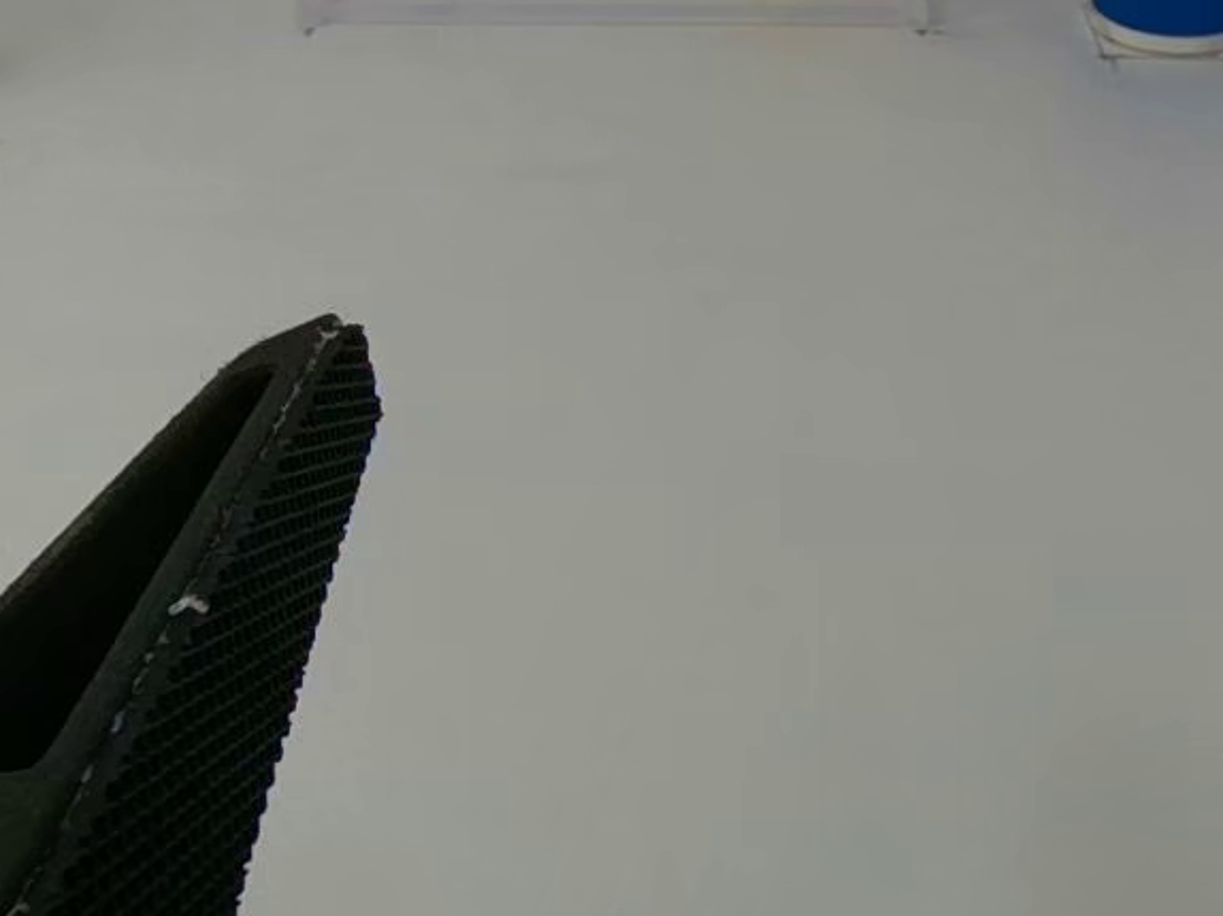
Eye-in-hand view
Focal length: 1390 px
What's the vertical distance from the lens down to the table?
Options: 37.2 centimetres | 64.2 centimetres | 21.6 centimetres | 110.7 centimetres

21.6 centimetres

